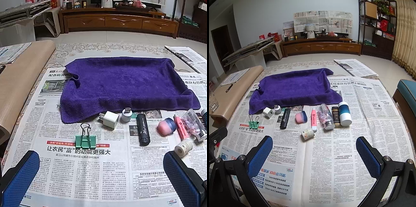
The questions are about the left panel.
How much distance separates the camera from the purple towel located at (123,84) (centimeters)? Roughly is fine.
43cm
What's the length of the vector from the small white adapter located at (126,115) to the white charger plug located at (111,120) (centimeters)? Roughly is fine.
4cm
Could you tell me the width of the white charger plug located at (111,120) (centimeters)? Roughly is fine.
3cm
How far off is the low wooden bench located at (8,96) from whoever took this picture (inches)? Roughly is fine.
14in
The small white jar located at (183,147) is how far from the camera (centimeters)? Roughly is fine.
26cm
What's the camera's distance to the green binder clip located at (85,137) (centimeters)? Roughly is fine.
29cm
